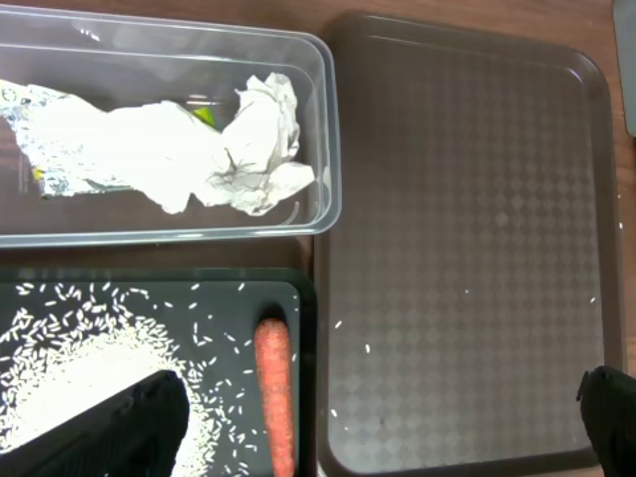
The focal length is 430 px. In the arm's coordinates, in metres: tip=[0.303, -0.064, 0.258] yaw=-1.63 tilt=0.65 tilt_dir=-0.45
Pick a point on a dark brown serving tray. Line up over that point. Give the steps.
Dark brown serving tray: at (467, 253)
Where the gripper would land: (286, 324)
Error right in the image ≈ 0.162 m
Error up in the image ≈ 0.064 m
Image right, in the arm's axes = (cos(yaw), sin(yaw)) = (cos(-1.63), sin(-1.63)) = (-0.059, -0.998)
Image up, in the arm's axes = (-sin(yaw), cos(yaw)) = (0.998, -0.059)
Move = error right * image right + error up * image up = 0.162 * (-0.059, -0.998) + 0.064 * (0.998, -0.059) = (0.054, -0.165) m
Goal = tip + move = (0.303, -0.064) + (0.054, -0.165) = (0.357, -0.229) m
Length of the move = sqrt(0.054^2 + (-0.165)^2) = 0.174 m
Lined up before moving (within 0.02 m)? 0.174 >= 0.02, so no
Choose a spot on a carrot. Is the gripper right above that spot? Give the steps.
Carrot: at (273, 333)
Where the gripper would land: (286, 324)
Error right in the image ≈ -0.012 m
Error up in the image ≈ -0.005 m
Image right, in the arm's axes = (cos(yaw), sin(yaw)) = (cos(-1.63), sin(-1.63)) = (-0.059, -0.998)
Image up, in the arm's axes = (-sin(yaw), cos(yaw)) = (0.998, -0.059)
Move = error right * image right + error up * image up = -0.012 * (-0.059, -0.998) + (-0.005) * (0.998, -0.059) = (-0.004, 0.012) m
Goal = tip + move = (0.303, -0.064) + (-0.004, 0.012) = (0.299, -0.052) m
Length of the move = sqrt((-0.004)^2 + 0.012^2) = 0.013 m
Lined up (within 0.02 m)? 0.013 < 0.02, so yes
